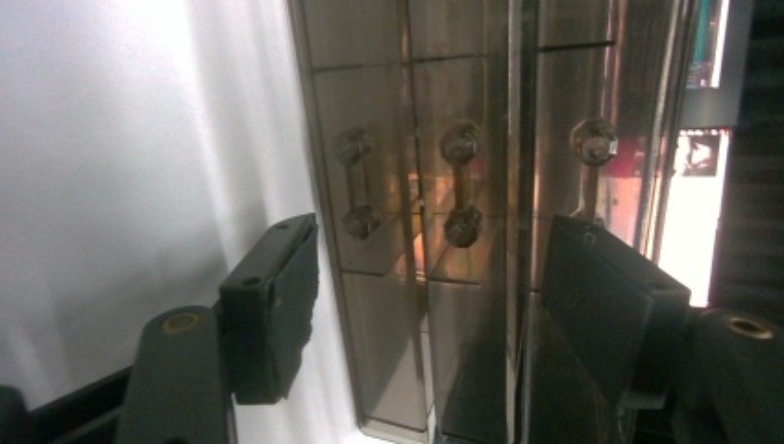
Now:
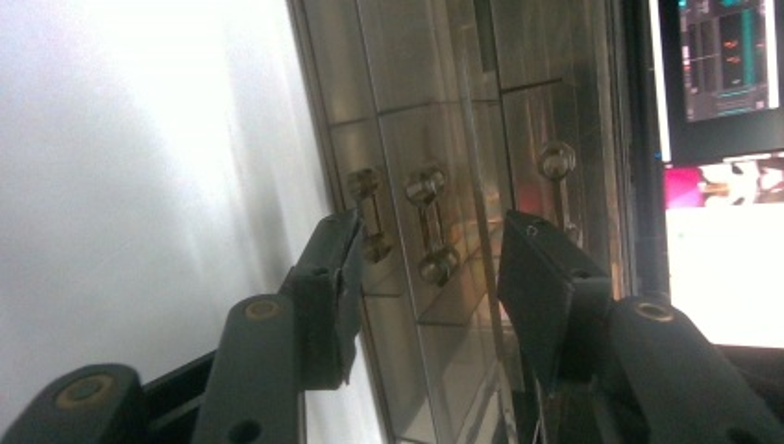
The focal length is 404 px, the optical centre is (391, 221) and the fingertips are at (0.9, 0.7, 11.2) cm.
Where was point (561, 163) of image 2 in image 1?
[603, 147]
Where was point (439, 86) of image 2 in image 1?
[482, 36]
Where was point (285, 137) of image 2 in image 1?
[262, 83]
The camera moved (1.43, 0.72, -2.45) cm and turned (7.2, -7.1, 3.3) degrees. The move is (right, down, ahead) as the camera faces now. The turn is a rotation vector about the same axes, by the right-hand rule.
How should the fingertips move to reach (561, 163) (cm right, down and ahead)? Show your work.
Match in image 1: (603, 147)
Lens distortion: small
Without the rotation = (603, 147) rotated by (-7.2, 7.1, -3.3) degrees = (664, 181)
Shift in x = 664 - 561 = 103 px
Pixels from centre = 664 - 391 = 273 px
Depth = (focal length * move right - pixels from centre * move ahead) / shift = (404 * 1.43 - 273 * (-2.45)) / 103 = (577.72 - (-668.85)) / 103 = 1246.57 / 103 = 12.1 cm
Right of the camera = (x - centre x) * depth / focal length = (561 - 391) * 12.1 / 404 = 5.1 cm
Down from the camera = (y - centre y) * depth / focal length = (163 - 221) * 12.1 / 404 = -1.7 cm
From the fingertips = (right, down, depth) - fingertips = (5.1, -1.7, 12.1) - (0.9, 0.7, 11.2) = (4.2, -2.4, 0.9) cm
Would the fingertips close on that exact spot? no
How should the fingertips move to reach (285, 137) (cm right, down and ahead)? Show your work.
Match in image 1: (262, 83)
Lens distortion: small
Without the rotation = (262, 83) rotated by (-7.2, 7.1, -3.3) degrees = (313, 147)
Shift in x = 313 - 285 = 28 px
Pixels from centre = 313 - 391 = -78 px
Depth = (focal length * move right - pixels from centre * move ahead) / shift = (404 * 1.43 - (-78) * (-2.45)) / 28 = (577.72 - 191.1) / 28 = 386.62 / 28 = 13.8 cm
Right of the camera = (x - centre x) * depth / focal length = (285 - 391) * 13.8 / 404 = -3.6 cm
Down from the camera = (y - centre y) * depth / focal length = (137 - 221) * 13.8 / 404 = -2.9 cm
From the fingertips = (right, down, depth) - fingertips = (-3.6, -2.9, 13.8) - (0.9, 0.7, 11.2) = (-4.5, -3.6, 2.6) cm
Would the fingertips close on that exact spot? no
